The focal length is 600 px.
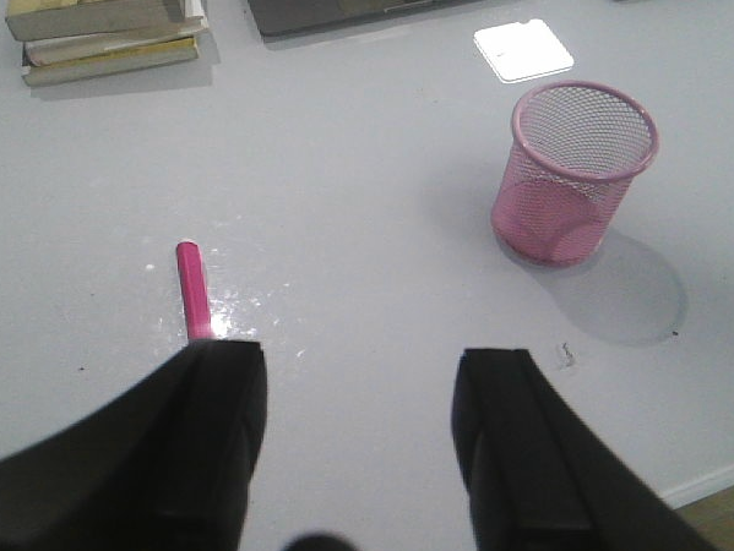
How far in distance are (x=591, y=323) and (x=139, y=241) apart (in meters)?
0.325

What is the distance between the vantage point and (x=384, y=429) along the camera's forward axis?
1.211 feet

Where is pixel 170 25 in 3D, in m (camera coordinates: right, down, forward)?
(-0.174, -0.222, 0.526)

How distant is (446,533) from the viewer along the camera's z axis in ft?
1.111

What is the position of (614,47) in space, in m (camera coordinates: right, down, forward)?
(0.236, -0.218, 0.568)

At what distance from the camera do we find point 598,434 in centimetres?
36.8

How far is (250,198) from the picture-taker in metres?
0.466

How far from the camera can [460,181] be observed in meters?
0.476

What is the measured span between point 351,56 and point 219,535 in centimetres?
53.5

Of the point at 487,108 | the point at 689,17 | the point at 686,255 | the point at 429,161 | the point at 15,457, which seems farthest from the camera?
the point at 689,17

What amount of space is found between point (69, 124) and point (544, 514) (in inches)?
21.16

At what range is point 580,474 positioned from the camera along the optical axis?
0.081m

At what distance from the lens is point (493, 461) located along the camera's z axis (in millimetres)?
86

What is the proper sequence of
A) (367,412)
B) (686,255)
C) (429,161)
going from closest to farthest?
(367,412) < (686,255) < (429,161)

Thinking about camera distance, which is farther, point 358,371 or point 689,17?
point 689,17

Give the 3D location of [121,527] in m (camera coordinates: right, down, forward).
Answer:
(-0.030, 0.031, 0.076)

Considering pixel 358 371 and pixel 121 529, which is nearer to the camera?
pixel 121 529

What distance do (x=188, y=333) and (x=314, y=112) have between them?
0.232 meters

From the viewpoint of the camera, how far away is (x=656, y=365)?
392 millimetres

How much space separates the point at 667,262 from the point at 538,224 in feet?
0.360

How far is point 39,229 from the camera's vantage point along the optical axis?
0.449 meters

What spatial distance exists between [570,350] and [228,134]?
1.051 feet

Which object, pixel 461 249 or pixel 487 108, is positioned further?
pixel 487 108
